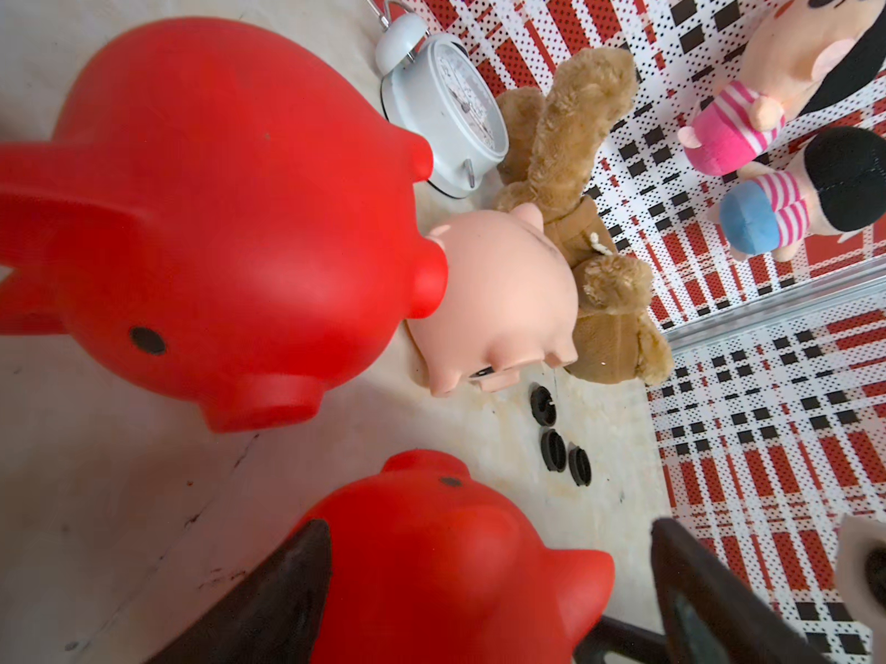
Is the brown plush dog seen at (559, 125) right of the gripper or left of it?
Easy: right.
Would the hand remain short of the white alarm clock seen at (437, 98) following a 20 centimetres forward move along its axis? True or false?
True.
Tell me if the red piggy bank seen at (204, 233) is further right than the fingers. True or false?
False.
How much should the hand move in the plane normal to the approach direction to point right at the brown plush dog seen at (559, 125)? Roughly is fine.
Shift 6 centimetres right and 9 centimetres up.
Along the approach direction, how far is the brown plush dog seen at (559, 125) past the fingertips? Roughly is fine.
About 28 centimetres along the axis.
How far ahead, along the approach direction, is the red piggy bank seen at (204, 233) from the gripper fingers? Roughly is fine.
2 centimetres forward.
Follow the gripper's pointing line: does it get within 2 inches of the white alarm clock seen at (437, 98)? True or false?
False.
